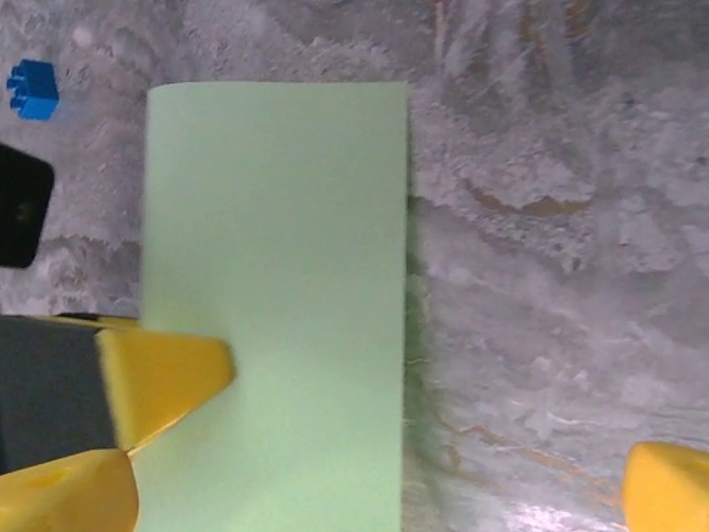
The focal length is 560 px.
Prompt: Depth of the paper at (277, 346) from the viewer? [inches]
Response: 7.0

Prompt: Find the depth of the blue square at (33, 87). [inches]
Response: 16.0

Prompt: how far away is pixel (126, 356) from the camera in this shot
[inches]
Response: 6.4

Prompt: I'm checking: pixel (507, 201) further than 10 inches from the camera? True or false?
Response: false

